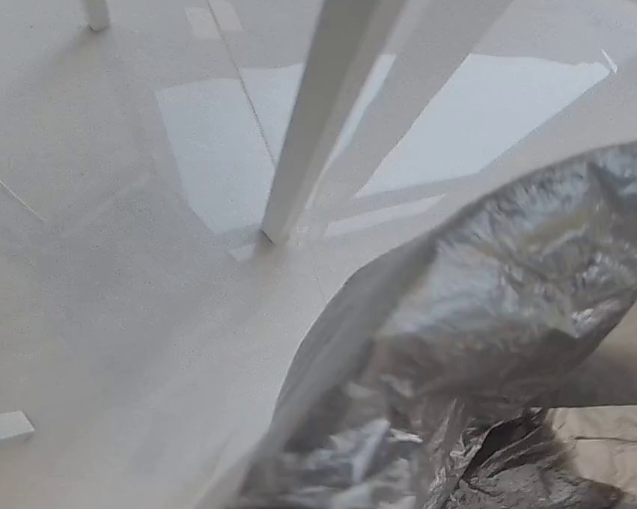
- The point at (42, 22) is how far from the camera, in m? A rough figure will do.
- 0.42 metres
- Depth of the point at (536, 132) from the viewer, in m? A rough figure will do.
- 0.57 metres
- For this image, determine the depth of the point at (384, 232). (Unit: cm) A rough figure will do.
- 44 centimetres
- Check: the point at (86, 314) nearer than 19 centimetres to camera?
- No
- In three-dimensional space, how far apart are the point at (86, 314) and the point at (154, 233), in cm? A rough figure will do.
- 11 centimetres
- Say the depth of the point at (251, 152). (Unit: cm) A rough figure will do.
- 43 centimetres
